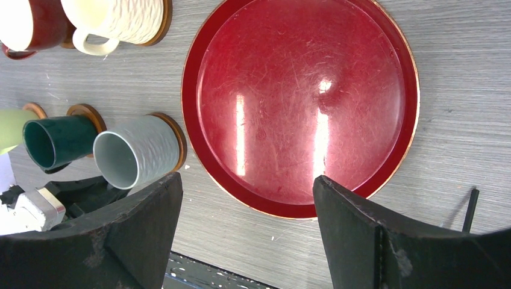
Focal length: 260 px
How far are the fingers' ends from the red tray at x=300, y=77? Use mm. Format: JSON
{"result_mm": 219}
